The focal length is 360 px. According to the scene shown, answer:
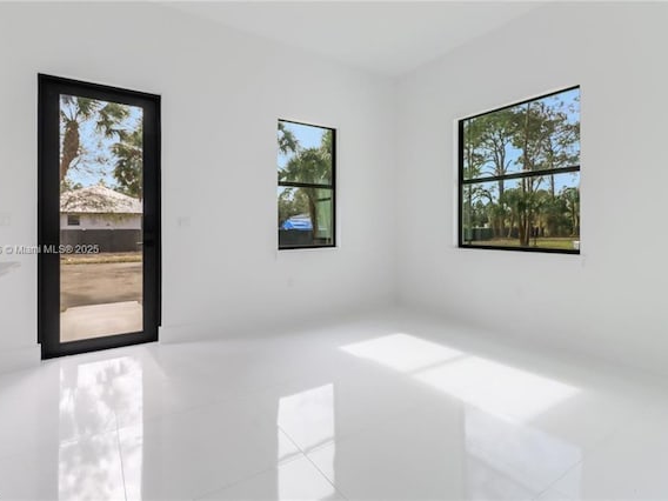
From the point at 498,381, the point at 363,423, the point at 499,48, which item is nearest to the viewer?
the point at 363,423

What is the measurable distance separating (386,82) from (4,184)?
4266 millimetres

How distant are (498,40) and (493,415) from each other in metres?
3.60

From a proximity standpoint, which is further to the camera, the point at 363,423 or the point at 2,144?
the point at 2,144

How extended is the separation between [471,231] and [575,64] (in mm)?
1835

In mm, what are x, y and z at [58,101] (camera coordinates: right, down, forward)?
(-2290, -1234, 2947)

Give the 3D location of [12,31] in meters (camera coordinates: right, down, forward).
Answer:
(-2.48, -1.69, 2.72)

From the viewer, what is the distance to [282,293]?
4.10 meters

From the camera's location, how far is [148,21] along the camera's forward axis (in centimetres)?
324

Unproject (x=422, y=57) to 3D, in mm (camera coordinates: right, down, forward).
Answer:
(1049, -2299, 4366)

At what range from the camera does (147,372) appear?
8.86 ft

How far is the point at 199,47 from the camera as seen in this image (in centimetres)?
349

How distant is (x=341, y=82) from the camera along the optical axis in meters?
4.49

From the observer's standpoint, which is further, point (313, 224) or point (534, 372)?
point (313, 224)

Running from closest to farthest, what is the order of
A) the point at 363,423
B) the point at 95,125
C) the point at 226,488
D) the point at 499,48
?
the point at 226,488 → the point at 363,423 → the point at 95,125 → the point at 499,48

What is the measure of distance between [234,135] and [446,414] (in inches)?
123

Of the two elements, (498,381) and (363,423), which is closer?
(363,423)

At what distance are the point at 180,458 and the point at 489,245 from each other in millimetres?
3582

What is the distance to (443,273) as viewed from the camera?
14.6ft

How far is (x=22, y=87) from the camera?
2.76m

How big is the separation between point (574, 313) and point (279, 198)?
310 centimetres

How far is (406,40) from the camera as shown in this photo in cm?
399

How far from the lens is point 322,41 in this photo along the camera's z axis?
13.0ft
